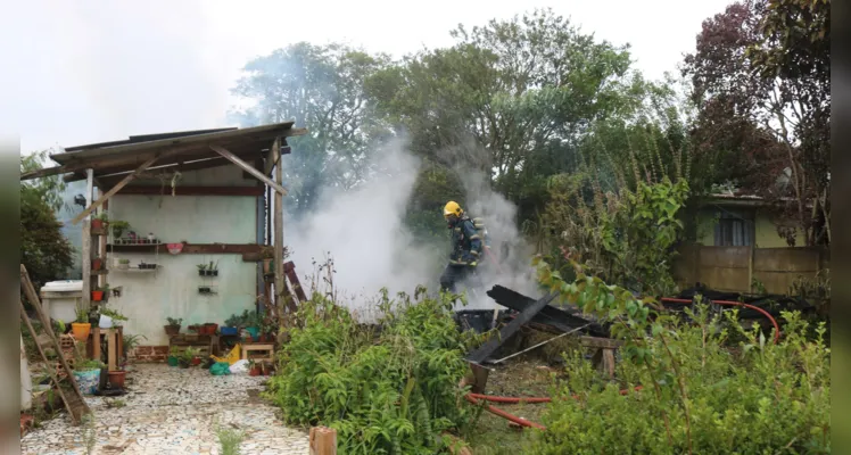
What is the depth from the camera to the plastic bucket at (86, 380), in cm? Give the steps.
Opposite edges: (72, 372), (100, 372)
Physical span parallel to the image plane ≈ 31.3 cm
Span in pixels = 100 − 72 = 28 px
Focal length ≈ 670 px
Distance from the camera = focal length × physical span ÷ span in pixels = 670 × 31.3 ÷ 28 = 749.0 cm
